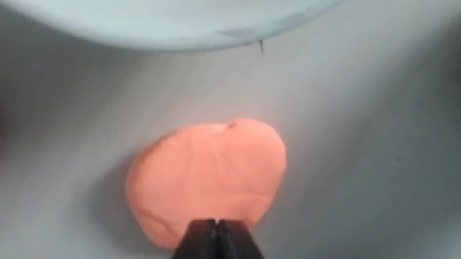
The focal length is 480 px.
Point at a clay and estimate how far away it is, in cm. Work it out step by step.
Position in the image: (213, 170)
Endpoints: (128, 200), (286, 160)
Apparent size = sqrt((286 - 128)^2 + (200 - 160)^2) = 163 px
True size: about 5.1 cm
Distance from the camera = focal length * true size / apparent size = 480 * 5.1 / 163 = 15.0 cm
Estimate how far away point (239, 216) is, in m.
0.153
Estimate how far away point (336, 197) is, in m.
0.172
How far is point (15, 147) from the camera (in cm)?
15.4
